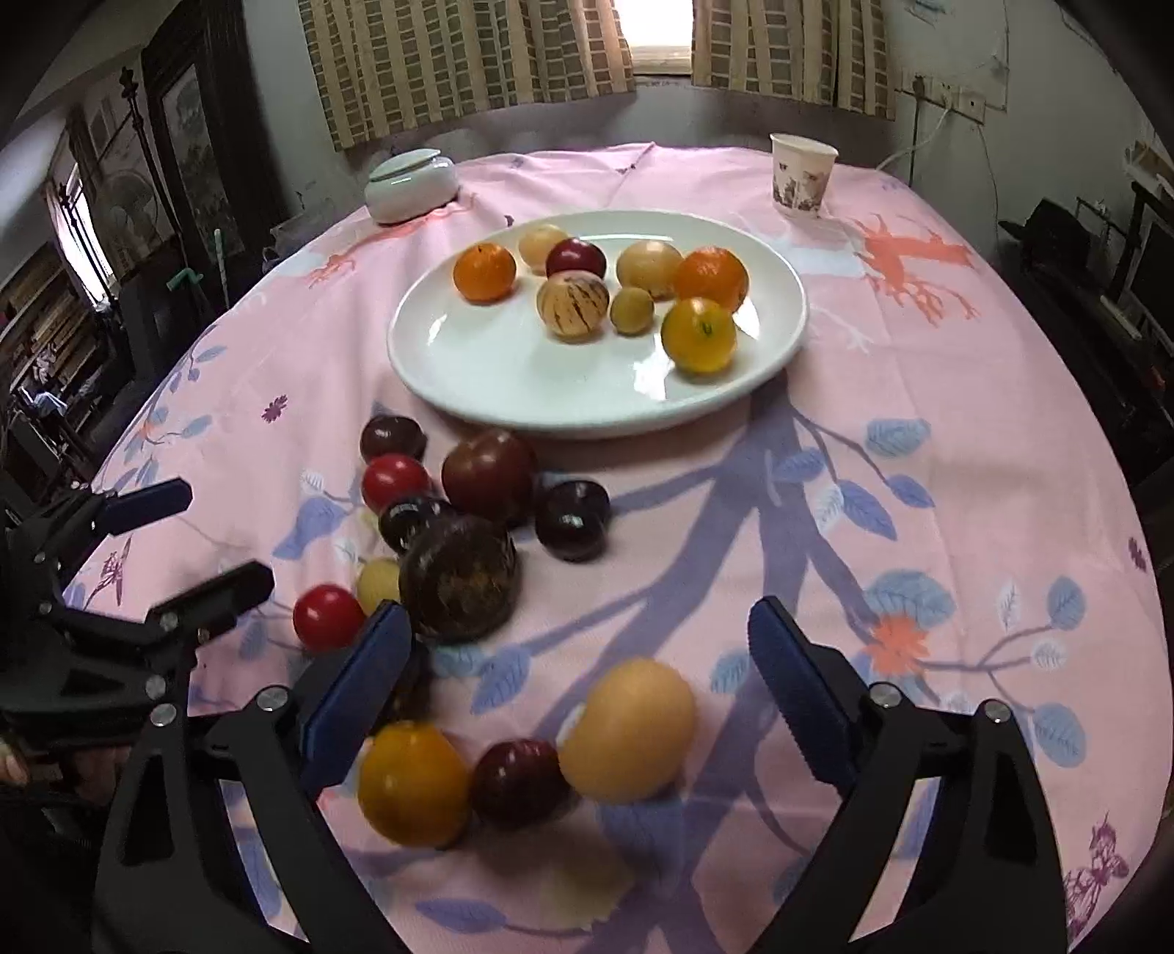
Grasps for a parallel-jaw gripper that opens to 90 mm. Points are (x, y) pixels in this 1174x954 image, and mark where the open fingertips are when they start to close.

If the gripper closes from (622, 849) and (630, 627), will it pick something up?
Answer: Yes

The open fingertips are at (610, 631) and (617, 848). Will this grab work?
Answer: Yes

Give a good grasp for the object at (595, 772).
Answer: [[541, 730], [718, 738]]

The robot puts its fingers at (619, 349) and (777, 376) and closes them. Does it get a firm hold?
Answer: No

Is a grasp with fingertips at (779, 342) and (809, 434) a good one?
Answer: No

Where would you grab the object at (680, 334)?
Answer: [[646, 353], [748, 368]]

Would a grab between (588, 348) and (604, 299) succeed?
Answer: Yes

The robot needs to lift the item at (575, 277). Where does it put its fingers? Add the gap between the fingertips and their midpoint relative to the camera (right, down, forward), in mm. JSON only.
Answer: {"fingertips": [[533, 313], [672, 316]], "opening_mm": 86, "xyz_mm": [12, -100, 260]}

